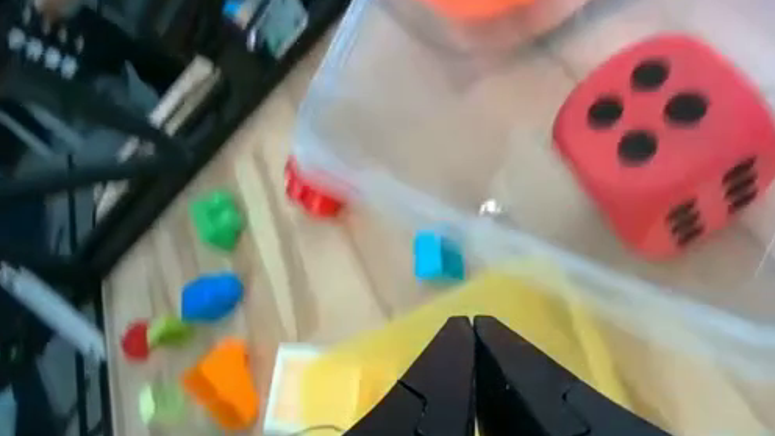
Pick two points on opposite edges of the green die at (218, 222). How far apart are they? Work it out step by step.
Physical size ≈ 4.6 cm
Edges: (198, 232), (239, 212)
Apparent size = sqrt((239 - 198)^2 + (232 - 212)^2) = 46 px
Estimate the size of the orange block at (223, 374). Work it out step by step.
Physical size ≈ 6.4 cm
Edges: (205, 356), (257, 410)
Apparent size = sqrt((257 - 205)^2 + (410 - 356)^2) = 75 px
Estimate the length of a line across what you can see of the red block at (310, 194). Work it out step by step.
Physical size ≈ 6.1 cm
Edges: (284, 172), (334, 215)
Apparent size = sqrt((334 - 284)^2 + (215 - 172)^2) = 66 px
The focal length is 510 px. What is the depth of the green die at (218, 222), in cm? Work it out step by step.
Distance = focal length * physical size / apparent size = 510 * 4.6 / 46 = 51.0 cm
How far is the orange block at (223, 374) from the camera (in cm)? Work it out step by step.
Distance = focal length * physical size / apparent size = 510 * 6.4 / 75 = 43.5 cm
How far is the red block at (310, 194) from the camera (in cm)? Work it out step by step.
Distance = focal length * physical size / apparent size = 510 * 6.1 / 66 = 47.1 cm
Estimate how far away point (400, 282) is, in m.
0.399
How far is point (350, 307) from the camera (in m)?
0.418
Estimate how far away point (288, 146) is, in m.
0.529
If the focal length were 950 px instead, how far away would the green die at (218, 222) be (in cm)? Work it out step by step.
Distance = focal length * physical size / apparent size = 950 * 4.6 / 46 = 95.0 cm
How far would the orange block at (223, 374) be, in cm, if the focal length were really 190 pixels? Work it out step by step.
Distance = focal length * physical size / apparent size = 190 * 6.4 / 75 = 16.2 cm
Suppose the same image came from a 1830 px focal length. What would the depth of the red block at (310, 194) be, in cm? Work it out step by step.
Distance = focal length * physical size / apparent size = 1830 * 6.1 / 66 = 169.1 cm
